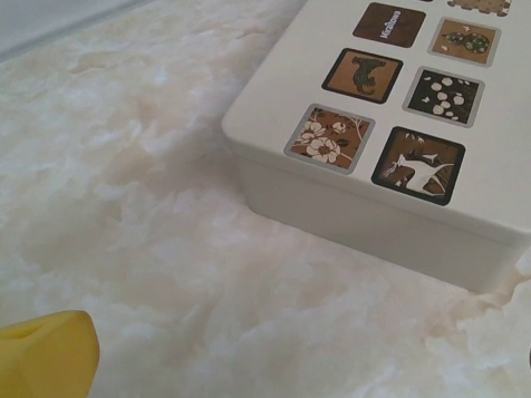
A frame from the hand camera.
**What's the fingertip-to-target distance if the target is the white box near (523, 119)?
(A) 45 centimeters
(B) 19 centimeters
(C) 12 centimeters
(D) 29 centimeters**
B

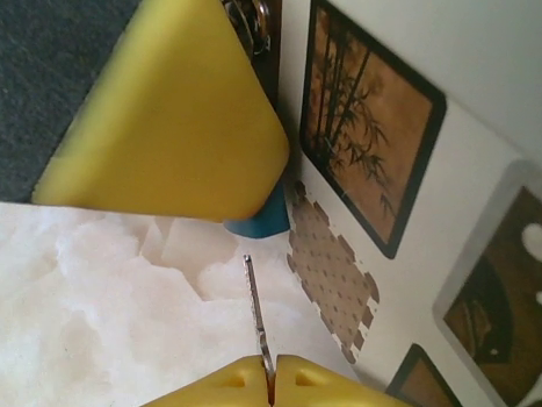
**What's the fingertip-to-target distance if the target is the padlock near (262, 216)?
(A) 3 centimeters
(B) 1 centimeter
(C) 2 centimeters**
A

